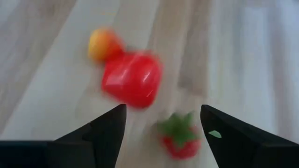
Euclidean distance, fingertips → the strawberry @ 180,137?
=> The straight-line distance between the gripper tips and the strawberry @ 180,137 is 3.8cm.
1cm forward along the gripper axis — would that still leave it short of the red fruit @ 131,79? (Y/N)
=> Y.
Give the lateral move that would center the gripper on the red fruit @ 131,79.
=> The left-right offset of the red fruit @ 131,79 with respect to the end effector is 2.7cm left.
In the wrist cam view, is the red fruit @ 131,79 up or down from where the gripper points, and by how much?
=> The vertical component of the red fruit @ 131,79's offset from the gripper axis, in the wrist image, is 1.3cm up.
